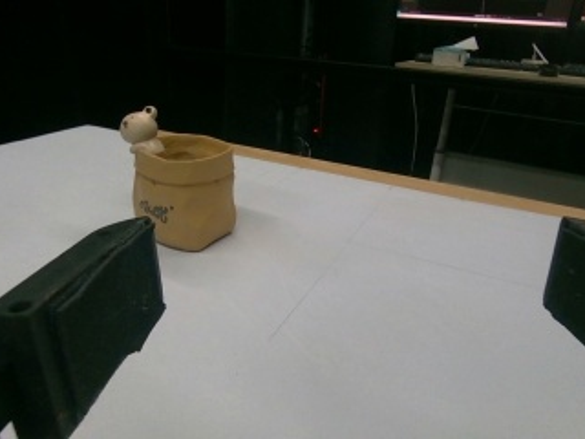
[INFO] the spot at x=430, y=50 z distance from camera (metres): 1.5
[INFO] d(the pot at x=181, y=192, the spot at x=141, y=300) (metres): 0.2
